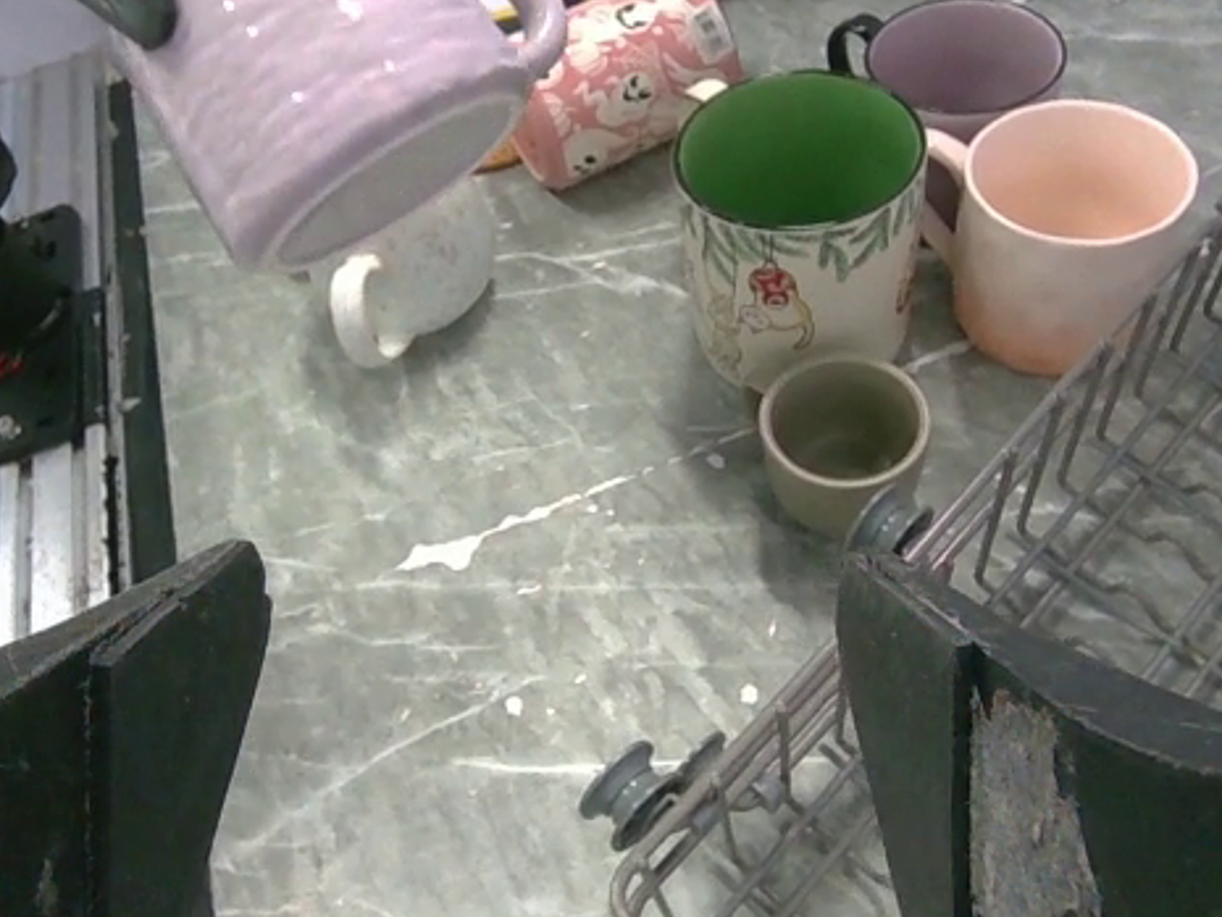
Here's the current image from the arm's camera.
**what move in the camera's directions, left/right, up/down and forward/back, gets the green-lined mug located at <800, 164> to where the mauve mug located at <971, 59> is? Report lengths in metres. Round it. Count right and up and forward as positive.**
[+0.09, +0.06, +0.03]

**Does the green-lined mug located at <800, 164> have a width above 0.2 m? (yes/no)**
No

